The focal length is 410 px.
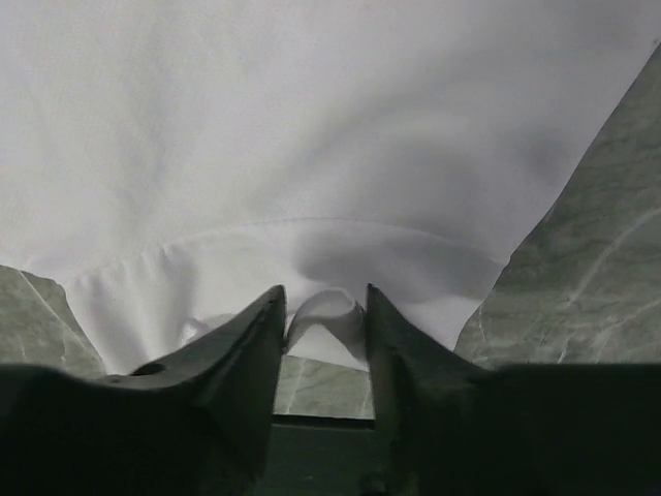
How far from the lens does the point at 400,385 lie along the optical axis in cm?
6.7

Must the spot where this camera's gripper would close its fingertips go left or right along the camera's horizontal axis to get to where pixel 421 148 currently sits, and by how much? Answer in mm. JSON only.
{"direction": "right", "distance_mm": 32}

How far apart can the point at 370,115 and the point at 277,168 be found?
37mm

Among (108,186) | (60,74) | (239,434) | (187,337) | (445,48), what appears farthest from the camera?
(187,337)

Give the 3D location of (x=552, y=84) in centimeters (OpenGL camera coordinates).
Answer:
(6.1, 4.6, -11.5)

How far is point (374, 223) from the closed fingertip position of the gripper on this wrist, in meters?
0.032

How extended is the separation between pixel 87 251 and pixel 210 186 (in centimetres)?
7.3

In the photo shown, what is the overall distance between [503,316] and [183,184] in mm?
135

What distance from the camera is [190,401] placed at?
0.187ft

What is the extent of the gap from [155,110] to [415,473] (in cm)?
13.3

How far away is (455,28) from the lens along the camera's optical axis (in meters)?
0.111

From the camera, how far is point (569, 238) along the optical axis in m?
0.140

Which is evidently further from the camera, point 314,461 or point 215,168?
point 314,461

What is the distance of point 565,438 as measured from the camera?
1.18 inches

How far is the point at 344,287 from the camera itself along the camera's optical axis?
163 millimetres

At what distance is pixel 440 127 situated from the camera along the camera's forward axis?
0.126 metres

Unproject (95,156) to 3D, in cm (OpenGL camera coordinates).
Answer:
(-9.1, 3.3, -15.0)

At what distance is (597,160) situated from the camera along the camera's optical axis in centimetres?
12.4

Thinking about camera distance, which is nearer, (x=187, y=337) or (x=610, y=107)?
(x=610, y=107)

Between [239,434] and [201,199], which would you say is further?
[201,199]

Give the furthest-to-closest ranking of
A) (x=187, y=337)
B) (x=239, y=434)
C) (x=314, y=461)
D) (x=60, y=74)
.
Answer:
1. (x=314, y=461)
2. (x=187, y=337)
3. (x=60, y=74)
4. (x=239, y=434)

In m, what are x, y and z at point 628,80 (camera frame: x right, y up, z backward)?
(0.080, 0.046, -0.111)

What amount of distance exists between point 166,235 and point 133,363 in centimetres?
9.2

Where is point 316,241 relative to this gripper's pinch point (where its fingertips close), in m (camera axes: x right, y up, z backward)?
(-0.003, 0.020, -0.007)

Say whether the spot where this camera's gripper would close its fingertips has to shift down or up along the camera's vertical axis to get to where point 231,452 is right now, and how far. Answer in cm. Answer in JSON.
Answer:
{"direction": "down", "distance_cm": 2.1}

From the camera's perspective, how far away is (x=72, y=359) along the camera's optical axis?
0.225m

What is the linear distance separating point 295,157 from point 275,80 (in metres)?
0.026
